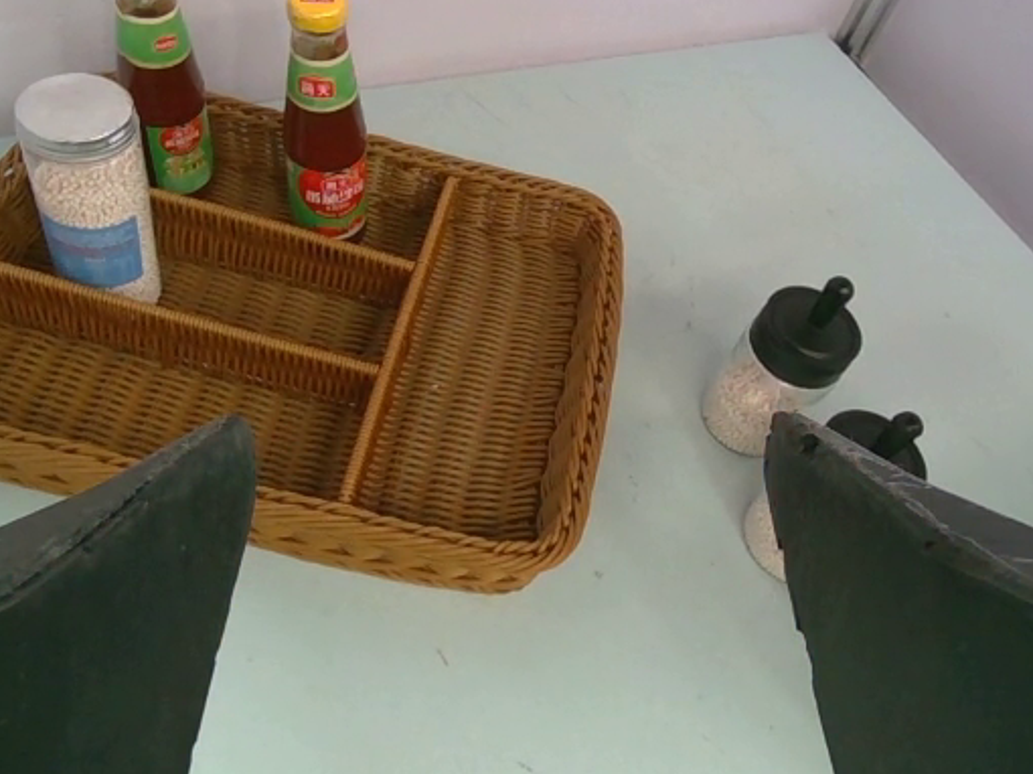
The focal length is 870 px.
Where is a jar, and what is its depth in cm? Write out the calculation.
Location: (75, 124)
Edge pixels: (69, 73), (102, 286)
Apparent size = sqrt((102 - 69)^2 + (286 - 73)^2) = 216 px
True size: about 12.0 cm
Distance = focal length * true size / apparent size = 870 * 12.0 / 216 = 48.3 cm
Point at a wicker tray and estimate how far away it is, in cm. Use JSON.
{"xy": [474, 369], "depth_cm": 58.0}
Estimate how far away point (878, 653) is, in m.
0.104
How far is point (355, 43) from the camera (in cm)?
71.5
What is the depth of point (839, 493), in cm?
11.6
